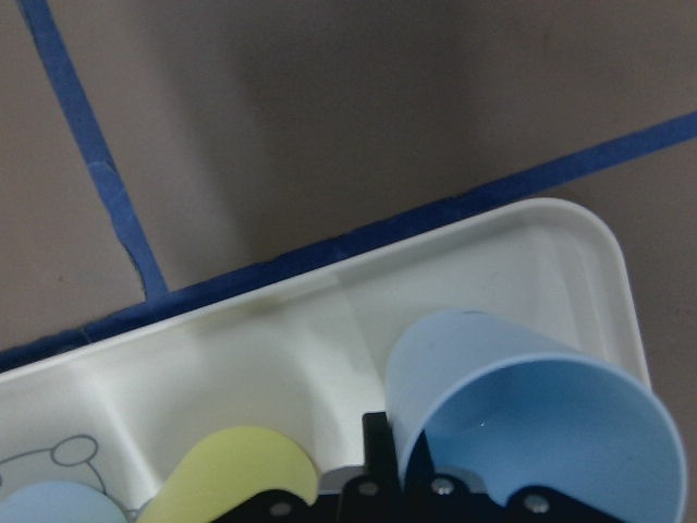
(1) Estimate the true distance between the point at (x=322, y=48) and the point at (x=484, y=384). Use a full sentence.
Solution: Between the point at (x=322, y=48) and the point at (x=484, y=384), the distance is 14.3 centimeters.
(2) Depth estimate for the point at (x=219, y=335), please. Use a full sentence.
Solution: Seen from the camera, the point at (x=219, y=335) lies at a depth of 19.5 centimeters.
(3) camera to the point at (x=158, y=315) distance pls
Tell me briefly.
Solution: The camera depth at the point at (x=158, y=315) is 19.5 centimeters.
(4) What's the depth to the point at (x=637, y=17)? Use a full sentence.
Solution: The distance between the lens and the point at (x=637, y=17) is 18.8 centimeters.
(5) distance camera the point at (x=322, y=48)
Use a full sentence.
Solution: Seen from the camera, the point at (x=322, y=48) lies at a depth of 18.2 centimeters.
